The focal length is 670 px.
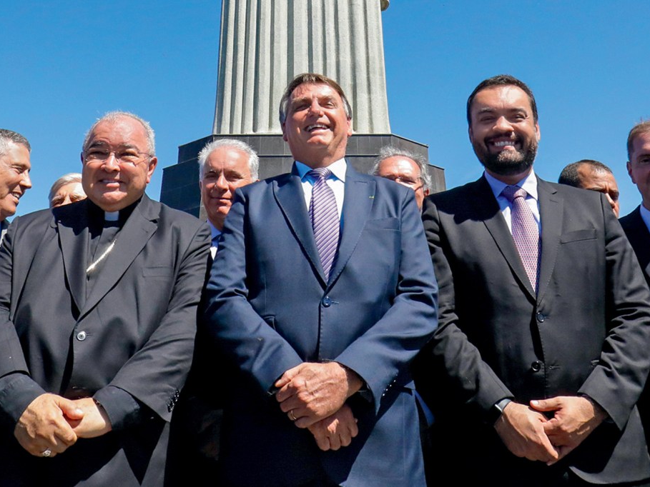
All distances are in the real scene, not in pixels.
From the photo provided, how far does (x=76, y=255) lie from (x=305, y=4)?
9415mm

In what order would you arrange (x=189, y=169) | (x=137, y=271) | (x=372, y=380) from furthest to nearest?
(x=189, y=169) → (x=137, y=271) → (x=372, y=380)

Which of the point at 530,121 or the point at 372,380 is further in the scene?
the point at 530,121

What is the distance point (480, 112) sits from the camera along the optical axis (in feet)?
12.8

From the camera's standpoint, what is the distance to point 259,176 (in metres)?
9.40

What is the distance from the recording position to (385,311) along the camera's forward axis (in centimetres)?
324

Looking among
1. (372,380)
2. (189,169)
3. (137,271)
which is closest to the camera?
(372,380)

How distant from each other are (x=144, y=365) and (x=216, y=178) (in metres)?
2.24

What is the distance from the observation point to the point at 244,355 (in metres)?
3.00

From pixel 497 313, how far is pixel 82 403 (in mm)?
2039

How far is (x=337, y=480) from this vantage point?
2.89 meters

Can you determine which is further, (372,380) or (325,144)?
(325,144)

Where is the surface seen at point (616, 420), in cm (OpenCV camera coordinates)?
(139, 85, 324)

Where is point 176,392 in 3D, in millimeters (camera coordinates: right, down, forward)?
(-714, 719, 3246)

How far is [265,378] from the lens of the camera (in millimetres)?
2900

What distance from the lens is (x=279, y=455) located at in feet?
9.69

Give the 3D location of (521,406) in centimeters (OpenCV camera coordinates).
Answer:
(93, 77, 319)

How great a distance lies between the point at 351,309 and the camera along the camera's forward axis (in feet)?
10.3

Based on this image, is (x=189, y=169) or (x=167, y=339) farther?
(x=189, y=169)

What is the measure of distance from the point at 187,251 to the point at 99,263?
1.49 ft

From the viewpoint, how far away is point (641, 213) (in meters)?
4.37

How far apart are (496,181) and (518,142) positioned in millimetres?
250

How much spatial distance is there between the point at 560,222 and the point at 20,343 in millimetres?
2819
